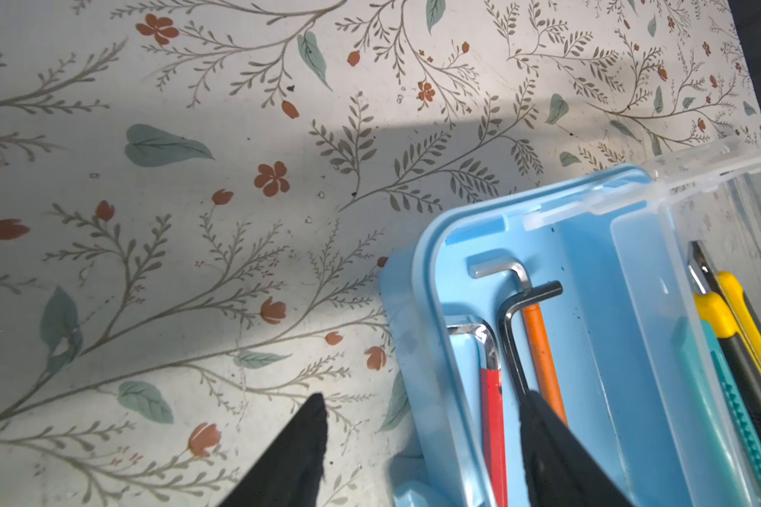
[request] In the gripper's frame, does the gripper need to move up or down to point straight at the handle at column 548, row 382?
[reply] Down
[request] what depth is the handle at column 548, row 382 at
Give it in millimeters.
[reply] 202 mm
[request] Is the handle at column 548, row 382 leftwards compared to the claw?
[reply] Nope
